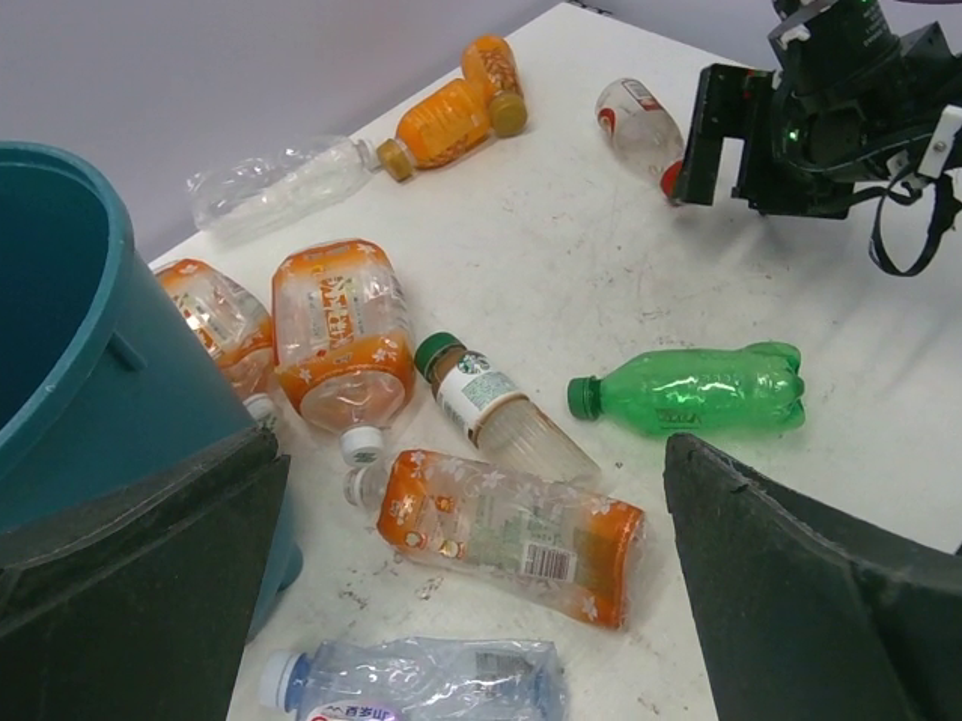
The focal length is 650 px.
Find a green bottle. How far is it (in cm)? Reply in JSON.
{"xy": [684, 390], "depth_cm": 44.2}
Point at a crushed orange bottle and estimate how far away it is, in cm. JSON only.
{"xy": [444, 127], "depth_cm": 66.7}
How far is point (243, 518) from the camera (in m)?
0.125
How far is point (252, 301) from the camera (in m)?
0.557
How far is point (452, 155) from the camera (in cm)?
69.1
